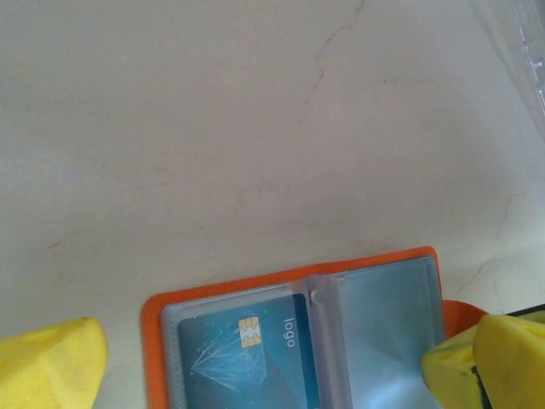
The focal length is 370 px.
**Depth of the surface at (526, 157) from the viewer? Give it in cm.**
26.3

**Depth of the surface at (111, 190) from the viewer? Give it in cm.**
14.0

**Depth of the surface at (316, 194) from the viewer? Give it in cm.**
17.9

**Depth of the surface at (492, 199) from the viewer? Give it in cm.**
23.9

**Depth of the surface at (405, 210) from the viewer? Give it in cm.**
20.4

